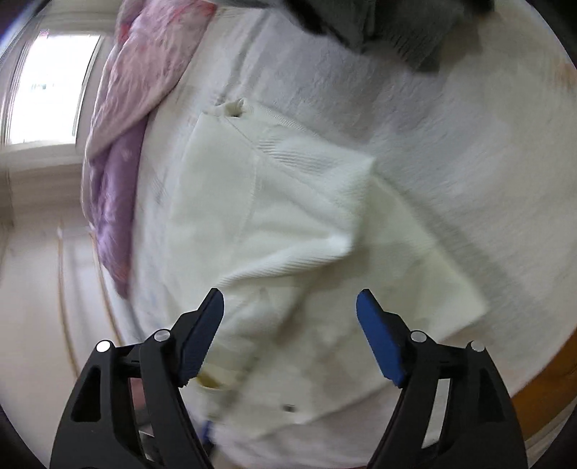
shallower of the spot at pixel 219,147 and the spot at pixel 132,197 ... the spot at pixel 219,147
Euclidean distance the spot at pixel 132,197 to the spot at pixel 214,147 ... 57.6 centimetres
the spot at pixel 111,305 z-depth ... 131.9 centimetres
depth separation the spot at pixel 214,147 to the spot at pixel 114,169 ... 27.6 centimetres
the spot at pixel 223,56 vs the spot at pixel 243,194 farther ... the spot at pixel 223,56
distance the spot at pixel 219,147 to the spot at pixel 111,305 ... 193.5 centimetres
